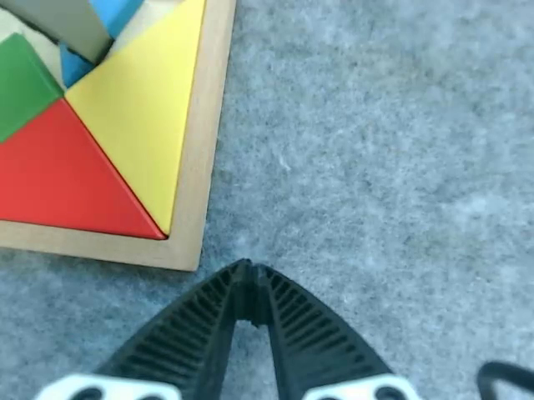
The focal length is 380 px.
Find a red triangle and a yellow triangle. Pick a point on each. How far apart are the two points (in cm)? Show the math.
Red triangle: pixel (60, 181), depth ~ 13.7 cm
Yellow triangle: pixel (130, 102), depth ~ 13.9 cm
Difference across the image ~ 3.8 cm
Depth difference = 13.9 - 13.7 = 0.2 cm
Distance = sqrt(difference across the image**2 + depth difference**2) = sqrt(3.8**2 + 0.2**2) = 3.8 cm
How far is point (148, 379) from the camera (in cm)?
7.7
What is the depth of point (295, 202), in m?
0.14
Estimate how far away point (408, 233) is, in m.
0.13
